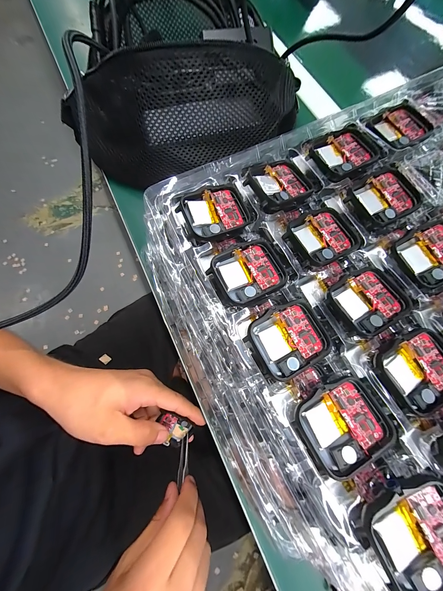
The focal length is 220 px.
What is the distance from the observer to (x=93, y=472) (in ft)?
0.92

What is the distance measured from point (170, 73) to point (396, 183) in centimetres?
20.8

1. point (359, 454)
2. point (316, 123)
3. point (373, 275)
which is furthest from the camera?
point (316, 123)

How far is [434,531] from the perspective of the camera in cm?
9.9

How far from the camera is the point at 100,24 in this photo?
0.797ft

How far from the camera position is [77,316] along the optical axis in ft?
2.99

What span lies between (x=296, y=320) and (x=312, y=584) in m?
0.21

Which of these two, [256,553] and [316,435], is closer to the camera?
[316,435]

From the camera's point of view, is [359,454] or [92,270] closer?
[359,454]

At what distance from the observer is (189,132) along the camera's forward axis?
22.6cm

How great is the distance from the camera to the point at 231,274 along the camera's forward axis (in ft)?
0.47

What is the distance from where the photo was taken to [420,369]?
0.412ft

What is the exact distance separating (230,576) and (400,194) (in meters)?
1.14

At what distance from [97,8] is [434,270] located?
39.7 centimetres

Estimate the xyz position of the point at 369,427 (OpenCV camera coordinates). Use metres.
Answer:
(0.077, 0.069, 0.115)

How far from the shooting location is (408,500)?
0.334ft

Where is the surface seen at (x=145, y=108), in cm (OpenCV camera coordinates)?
(-7.1, -17.5, 20.7)

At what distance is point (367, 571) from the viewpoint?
0.559 feet

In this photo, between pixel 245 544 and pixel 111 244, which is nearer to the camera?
pixel 245 544

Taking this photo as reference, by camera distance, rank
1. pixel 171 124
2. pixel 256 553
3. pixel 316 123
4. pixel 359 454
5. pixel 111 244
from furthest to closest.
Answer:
pixel 111 244 → pixel 256 553 → pixel 171 124 → pixel 316 123 → pixel 359 454

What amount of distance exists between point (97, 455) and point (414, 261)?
408 mm

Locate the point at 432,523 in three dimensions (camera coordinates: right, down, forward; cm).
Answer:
(9.4, 10.2, 9.9)

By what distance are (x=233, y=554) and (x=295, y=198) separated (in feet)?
3.62
